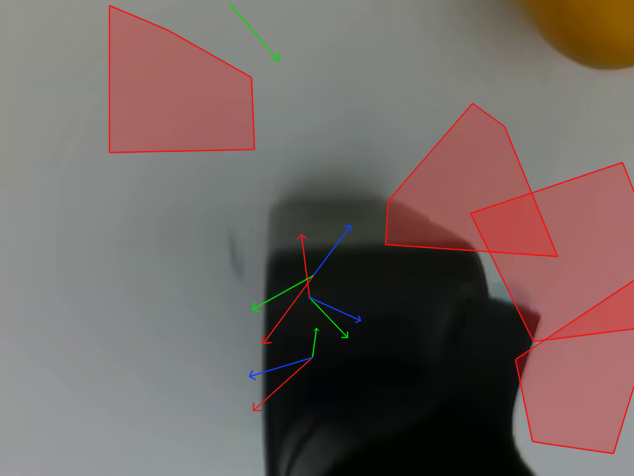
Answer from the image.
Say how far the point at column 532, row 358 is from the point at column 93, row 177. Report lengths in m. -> 0.128 meters
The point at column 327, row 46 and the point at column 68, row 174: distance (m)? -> 0.075 meters
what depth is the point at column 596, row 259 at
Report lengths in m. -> 0.210 meters
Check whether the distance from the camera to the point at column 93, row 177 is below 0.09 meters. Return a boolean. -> false
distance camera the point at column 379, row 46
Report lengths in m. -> 0.201 meters
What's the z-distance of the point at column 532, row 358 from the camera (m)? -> 0.214 meters
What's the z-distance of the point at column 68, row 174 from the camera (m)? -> 0.204 meters
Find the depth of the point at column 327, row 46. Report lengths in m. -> 0.201 meters
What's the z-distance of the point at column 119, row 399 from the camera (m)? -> 0.213 meters
